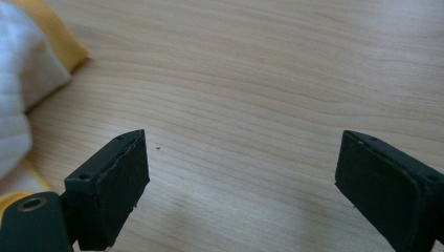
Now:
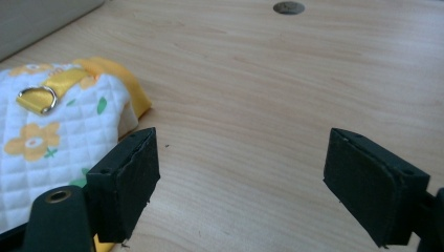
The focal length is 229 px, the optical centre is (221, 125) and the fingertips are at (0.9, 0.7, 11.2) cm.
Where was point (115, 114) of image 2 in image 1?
[11, 55]
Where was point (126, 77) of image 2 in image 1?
[36, 9]
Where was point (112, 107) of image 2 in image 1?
[5, 45]
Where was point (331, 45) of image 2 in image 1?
out of view
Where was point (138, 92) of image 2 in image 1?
[62, 33]
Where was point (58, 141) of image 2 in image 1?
out of view
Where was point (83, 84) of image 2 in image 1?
out of view
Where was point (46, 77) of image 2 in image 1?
out of view
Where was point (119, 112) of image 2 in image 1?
[21, 53]
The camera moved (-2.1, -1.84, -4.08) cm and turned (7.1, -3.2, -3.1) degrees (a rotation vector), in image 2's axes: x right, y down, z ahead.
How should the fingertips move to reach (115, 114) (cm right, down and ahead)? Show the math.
In image 1: (11, 55)
Lens distortion: small
Corrected for the turn = (11, 55) rotated by (-7.1, 3.2, 3.1) degrees = (42, 78)
Parallax in x = 42 - 115 = -73 px
Pixels from centre = 42 - 221 = -179 px
Depth = (focal length · move right - pixels from centre · move ahead) / parallax = (229 · (-2.1) - (-179) · (-4.08)) / (-73) = (-480.9 - 730.32) / (-73) = -1211.22 / (-73) = 16.6 cm
Right of the camera = (x - centre x) · depth / focal length = (115 - 221) · 16.6 / 229 = -7.7 cm
Down from the camera = (y - centre y) · depth / focal length = (114 - 125) · 16.6 / 229 = -0.8 cm
Offset = (right, down, depth) - fingertips = (-7.7, -0.8, 16.6) - (0.9, 0.7, 11.2) = (-8.6, -1.5, 5.4) cm
Between the fingers? no
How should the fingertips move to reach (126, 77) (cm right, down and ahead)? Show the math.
In image 1: (36, 9)
Lens distortion: small
Corrected for the turn = (36, 9) rotated by (-7.1, 3.2, 3.1) degrees = (70, 38)
Parallax in x = 70 - 126 = -56 px
Pixels from centre = 70 - 221 = -151 px
Depth = (focal length · move right - pixels from centre · move ahead) / parallax = (229 · (-2.1) - (-151) · (-4.08)) / (-56) = (-480.9 - 616.08) / (-56) = -1096.98 / (-56) = 19.6 cm
Right of the camera = (x - centre x) · depth / focal length = (126 - 221) · 19.6 / 229 = -8.1 cm
Down from the camera = (y - centre y) · depth / focal length = (77 - 125) · 19.6 / 229 = -4.1 cm
Offset = (right, down, depth) - fingertips = (-8.1, -4.1, 19.6) - (0.9, 0.7, 11.2) = (-9.0, -4.8, 8.4) cm
Between the fingers? no
